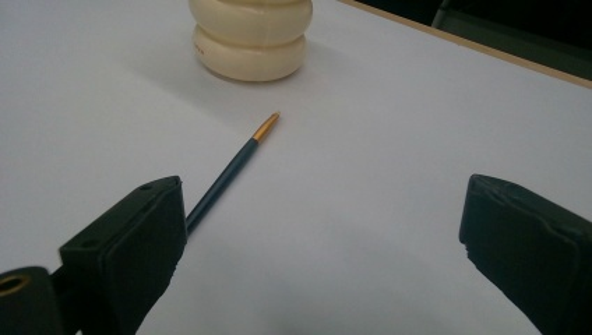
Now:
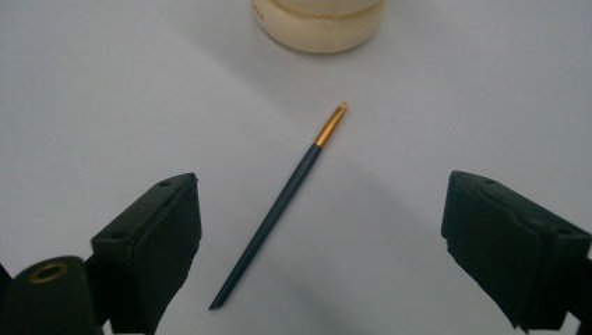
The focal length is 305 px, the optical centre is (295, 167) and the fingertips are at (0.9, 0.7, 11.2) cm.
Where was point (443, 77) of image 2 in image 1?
[362, 98]
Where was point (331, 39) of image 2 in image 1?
[261, 67]
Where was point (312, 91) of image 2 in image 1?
[248, 106]
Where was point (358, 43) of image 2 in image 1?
[286, 74]
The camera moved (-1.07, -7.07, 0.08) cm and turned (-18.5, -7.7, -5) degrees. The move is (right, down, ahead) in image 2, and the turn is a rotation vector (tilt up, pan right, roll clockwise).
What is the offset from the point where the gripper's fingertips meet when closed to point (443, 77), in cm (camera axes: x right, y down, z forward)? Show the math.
In image 1: (362, 98)
Lens distortion: small
With the camera's turn undone = (362, 98) rotated by (18.5, 7.7, 5) degrees = (432, -14)
Parallax in y = -14 − 77 = -91 px
Pixels from centre = -14 − 167 = -181 px
Depth = (focal length × move down − pixels from centre × move ahead) ÷ parallax = (305 × (-7.07) − (-181) × 0.08) ÷ (-91) = (-2156.35 − (-14.48)) ÷ (-91) = -2141.87 ÷ (-91) = 23.5 cm
Right of the camera = (x − centre x) × depth ÷ focal length = (443 − 295) × 23.5 ÷ 305 = 11.4 cm
Down from the camera = (y − centre y) × depth ÷ focal length = (77 − 167) × 23.5 ÷ 305 = -6.9 cm
Offset = (right, down, depth) − fingertips = (11.4, -6.9, 23.5) − (0.9, 0.7, 11.2) = (10.5, -7.6, 12.3) cm
If I closed now, would that point be between the fingertips? no
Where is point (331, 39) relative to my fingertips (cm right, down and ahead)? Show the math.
In image 1: (261, 67)
Lens distortion: small
With the camera's turn undone = (261, 67) rotated by (18.5, 7.7, 5) degrees = (315, -60)
Parallax in y = -60 − 39 = -99 px
Pixels from centre = -60 − 167 = -227 px
Depth = (focal length × move down − pixels from centre × move ahead) ÷ parallax = (305 × (-7.07) − (-227) × 0.08) ÷ (-99) = (-2156.35 − (-18.16)) ÷ (-99) = -2138.19 ÷ (-99) = 21.6 cm
Right of the camera = (x − centre x) × depth ÷ focal length = (331 − 295) × 21.6 ÷ 305 = 2.5 cm
Down from the camera = (y − centre y) × depth ÷ focal length = (39 − 167) × 21.6 ÷ 305 = -9.1 cm
Offset = (right, down, depth) − fingertips = (2.5, -9.1, 21.6) − (0.9, 0.7, 11.2) = (1.6, -9.8, 10.4) cm
If I closed now, would that point be between the fingertips? no
